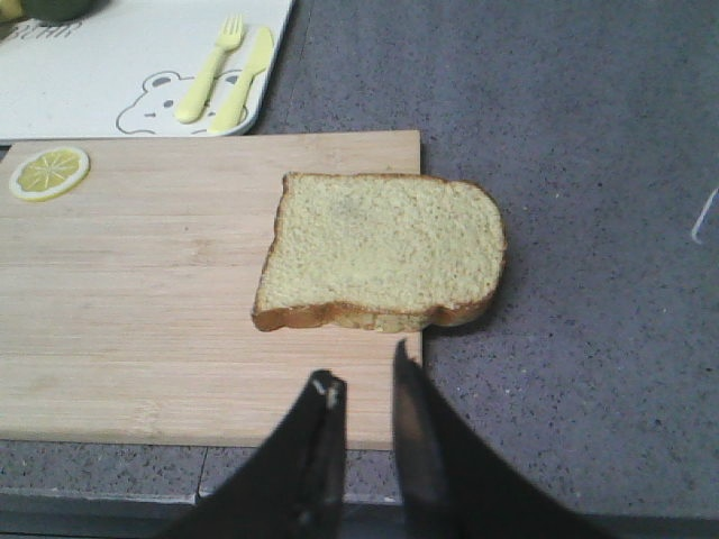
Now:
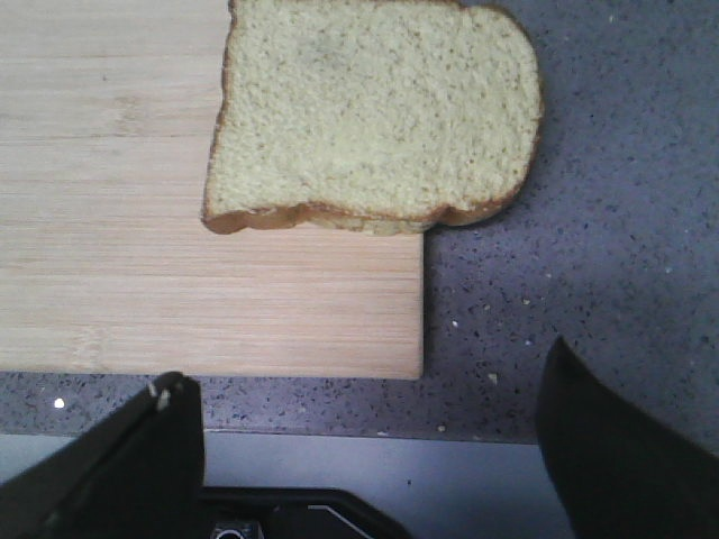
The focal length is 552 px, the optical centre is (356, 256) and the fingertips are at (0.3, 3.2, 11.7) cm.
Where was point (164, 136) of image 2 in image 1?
[227, 265]
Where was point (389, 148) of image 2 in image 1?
[394, 267]
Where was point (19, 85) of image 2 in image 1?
[122, 233]
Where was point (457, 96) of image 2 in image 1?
[443, 235]
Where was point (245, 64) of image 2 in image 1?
[292, 215]
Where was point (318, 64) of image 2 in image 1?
[344, 215]
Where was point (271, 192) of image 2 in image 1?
[306, 295]
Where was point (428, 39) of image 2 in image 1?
[422, 201]
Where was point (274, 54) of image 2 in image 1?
[313, 209]
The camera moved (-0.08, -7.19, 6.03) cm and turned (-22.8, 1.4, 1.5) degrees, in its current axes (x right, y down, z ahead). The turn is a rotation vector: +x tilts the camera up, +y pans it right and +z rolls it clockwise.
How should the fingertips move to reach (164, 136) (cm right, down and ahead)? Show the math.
Match in image 1: (227, 265)
Lens distortion: small
Without the rotation = (227, 265) rotated by (22.8, -1.4, -1.5) degrees = (199, 38)
Shift in y = 38 - 136 = -98 px
Pixels from centre = 38 - 256 = -218 px
Depth = (focal length * move down - pixels from centre * move ahead) / shift = (552 * (-7.19) - (-218) * 6.03) / (-98) = (-3968.88 - (-1314.54)) / (-98) = -2654.34 / (-98) = 27.1 cm
Right of the camera = (x - centre x) * depth / focal length = (164 - 356) * 27.1 / 552 = -9.4 cm
Down from the camera = (y - centre y) * depth / focal length = (136 - 256) * 27.1 / 552 = -5.9 cm
Offset = (right, down, depth) - fingertips = (-9.4, -5.9, 27.1) - (0.3, 3.2, 11.7) = (-9.7, -9.1, 15.4) cm
Between the fingers? no
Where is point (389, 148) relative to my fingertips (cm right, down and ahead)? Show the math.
Match in image 1: (394, 267)
Lens distortion: small
Without the rotation = (394, 267) rotated by (22.8, -1.4, -1.5) degrees = (380, 36)
Shift in y = 36 - 148 = -112 px
Pixels from centre = 36 - 256 = -220 px
Depth = (focal length * move down - pixels from centre * move ahead) / shift = (552 * (-7.19) - (-220) * 6.03) / (-112) = (-3968.88 - (-1326.6)) / (-112) = -2642.28 / (-112) = 23.6 cm
Right of the camera = (x - centre x) * depth / focal length = (389 - 356) * 23.6 / 552 = 1.4 cm
Down from the camera = (y - centre y) * depth / focal length = (148 - 256) * 23.6 / 552 = -4.6 cm
Offset = (right, down, depth) - fingertips = (1.4, -4.6, 23.6) - (0.3, 3.2, 11.7) = (1.1, -7.8, 11.9) cm
Between the fingers? no
